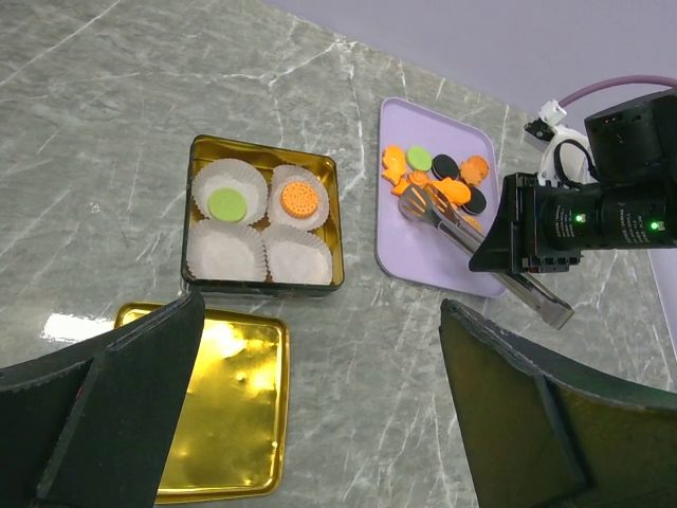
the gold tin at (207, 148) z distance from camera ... 46 centimeters
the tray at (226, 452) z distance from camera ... 40 centimeters
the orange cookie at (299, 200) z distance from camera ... 52 centimeters
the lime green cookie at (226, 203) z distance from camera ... 48 centimeters
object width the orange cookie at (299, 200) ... 5 centimeters
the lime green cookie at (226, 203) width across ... 4 centimeters
